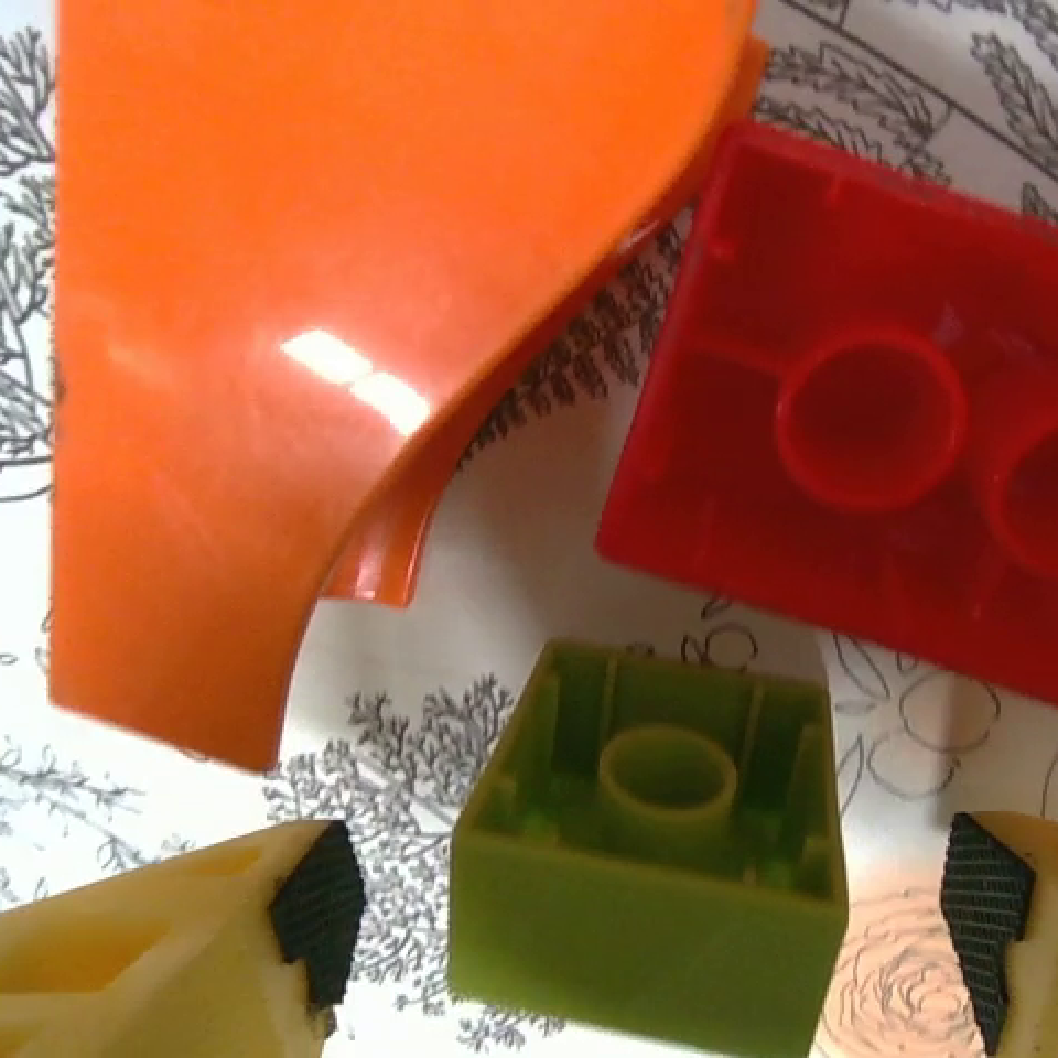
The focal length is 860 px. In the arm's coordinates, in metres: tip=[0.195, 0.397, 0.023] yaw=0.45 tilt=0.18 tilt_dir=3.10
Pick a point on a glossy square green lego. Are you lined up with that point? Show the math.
Glossy square green lego: at (649, 887)
Going straight down, the gripper lands at: (654, 856)
Gap right in the picture ≈ 0.003 m
Gap up in the picture ≈ 0.016 m, after correcting for the viewing angle (in raw pixels, the point is below the landing spot)
Picture right, in the arm's axes = (cos(yaw), sin(yaw)) = (cos(0.45), sin(0.45)) = (0.900, 0.435)
Picture up, in the arm's axes = (-sin(yaw), cos(yaw)) = (-0.435, 0.900)
Move = gap right · picture right + gap up · picture up = 0.003 · (0.900, 0.435) + 0.016 · (-0.435, 0.900) = (-0.004, 0.016) m
Goal = tip + move = (0.195, 0.397) + (-0.004, 0.016) = (0.191, 0.413) m
Length of the move = √((-0.004)² + 0.016²) = 0.016 m
Lined up (within 0.02 m)? 0.016 < 0.02, so yes
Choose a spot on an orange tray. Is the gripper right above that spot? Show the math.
Orange tray: at (336, 210)
Going straight down, the gripper lands at: (654, 856)
Gap right in the picture ≈ -0.015 m
Gap up in the picture ≈ 0.066 m
Picture right, in the arm's axes = (cos(yaw), sin(yaw)) = (cos(0.45), sin(0.45)) = (0.900, 0.435)
Picture up, in the arm's axes = (-sin(yaw), cos(yaw)) = (-0.435, 0.900)
Move = gap right · picture right + gap up · picture up = -0.015 · (0.900, 0.435) + 0.066 · (-0.435, 0.900) = (-0.042, 0.053) m
Goal = tip + move = (0.195, 0.397) + (-0.042, 0.053) = (0.153, 0.450) m
Length of the move = √((-0.042)² + 0.053²) = 0.068 m
Lined up (within 0.02 m)? 0.068 ≥ 0.02, so no
